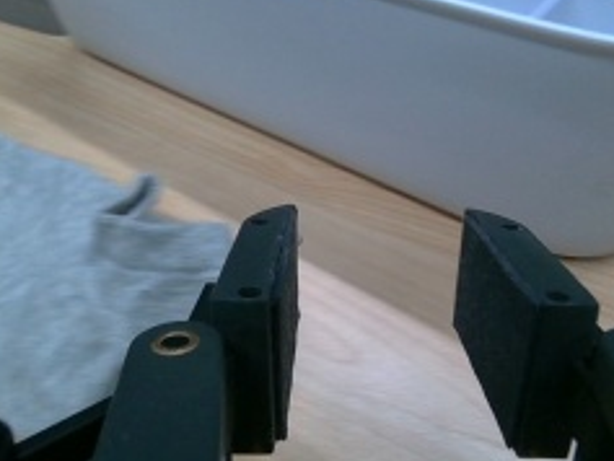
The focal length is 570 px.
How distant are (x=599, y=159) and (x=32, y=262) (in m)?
0.173

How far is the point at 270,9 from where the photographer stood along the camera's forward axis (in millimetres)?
179

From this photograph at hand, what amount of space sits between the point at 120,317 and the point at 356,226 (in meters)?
0.081

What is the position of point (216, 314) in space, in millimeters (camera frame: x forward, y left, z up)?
(72, 11, -11)

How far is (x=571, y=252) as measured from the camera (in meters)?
0.170

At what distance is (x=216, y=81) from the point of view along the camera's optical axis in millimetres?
230

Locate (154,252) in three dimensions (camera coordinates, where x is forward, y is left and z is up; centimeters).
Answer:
(18.4, 4.9, -0.7)

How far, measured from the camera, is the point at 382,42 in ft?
0.521

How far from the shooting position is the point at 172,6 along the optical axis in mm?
215

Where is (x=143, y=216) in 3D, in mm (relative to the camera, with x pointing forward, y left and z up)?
(202, 57, 5)

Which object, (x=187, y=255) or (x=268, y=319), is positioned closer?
(x=268, y=319)

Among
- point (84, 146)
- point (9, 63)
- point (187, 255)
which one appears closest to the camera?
point (187, 255)

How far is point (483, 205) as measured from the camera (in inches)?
6.99

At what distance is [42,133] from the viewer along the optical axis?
252mm

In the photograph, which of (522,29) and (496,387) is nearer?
(496,387)

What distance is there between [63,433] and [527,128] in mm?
129

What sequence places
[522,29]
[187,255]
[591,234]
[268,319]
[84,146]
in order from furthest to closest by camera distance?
[84,146]
[187,255]
[591,234]
[522,29]
[268,319]

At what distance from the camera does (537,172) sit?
15.4 centimetres

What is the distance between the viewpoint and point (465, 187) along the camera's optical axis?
17.7 cm

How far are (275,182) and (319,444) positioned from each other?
4.05 inches

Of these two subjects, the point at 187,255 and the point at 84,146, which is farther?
the point at 84,146

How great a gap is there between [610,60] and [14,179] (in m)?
0.201

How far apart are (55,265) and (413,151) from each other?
121 millimetres
